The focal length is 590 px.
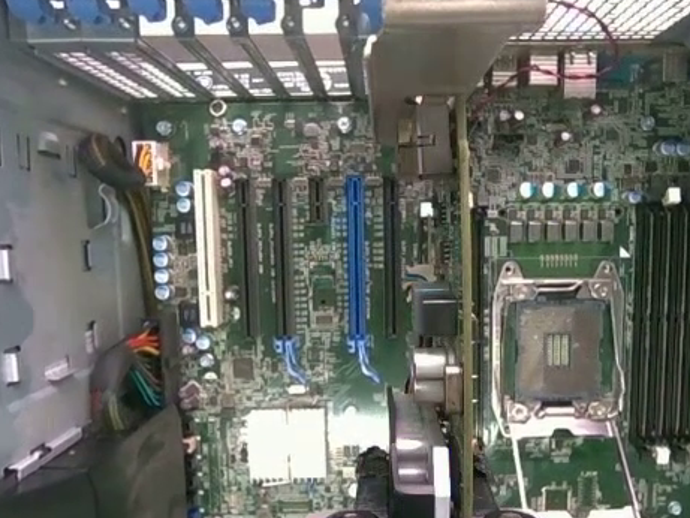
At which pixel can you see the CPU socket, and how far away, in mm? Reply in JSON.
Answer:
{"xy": [557, 346], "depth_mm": 330}

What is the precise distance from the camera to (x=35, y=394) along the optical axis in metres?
0.240

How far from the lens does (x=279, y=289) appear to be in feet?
1.109

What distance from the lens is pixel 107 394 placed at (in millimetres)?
279

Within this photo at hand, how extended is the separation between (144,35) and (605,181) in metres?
0.244

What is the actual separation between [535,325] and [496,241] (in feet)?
0.174

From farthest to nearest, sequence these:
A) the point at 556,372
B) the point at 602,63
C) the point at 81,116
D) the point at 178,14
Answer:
the point at 556,372 → the point at 602,63 → the point at 81,116 → the point at 178,14

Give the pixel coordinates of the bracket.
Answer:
(428, 38)

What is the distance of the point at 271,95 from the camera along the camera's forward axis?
12.77 inches

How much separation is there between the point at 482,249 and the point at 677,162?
0.398 feet

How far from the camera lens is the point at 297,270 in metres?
0.338

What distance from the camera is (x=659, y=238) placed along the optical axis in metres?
0.321

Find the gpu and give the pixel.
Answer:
[463,301]

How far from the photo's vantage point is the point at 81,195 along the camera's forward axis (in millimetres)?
285

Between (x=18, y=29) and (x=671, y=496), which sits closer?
(x=18, y=29)

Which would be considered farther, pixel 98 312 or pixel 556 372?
pixel 556 372

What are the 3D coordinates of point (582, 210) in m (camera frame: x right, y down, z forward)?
(0.135, -0.028, 0.326)

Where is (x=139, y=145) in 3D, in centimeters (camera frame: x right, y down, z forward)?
(-10.6, -5.8, 31.8)

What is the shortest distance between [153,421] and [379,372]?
0.123 m

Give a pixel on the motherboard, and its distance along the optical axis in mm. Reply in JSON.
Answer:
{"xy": [303, 286], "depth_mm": 338}

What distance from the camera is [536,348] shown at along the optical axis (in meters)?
0.330
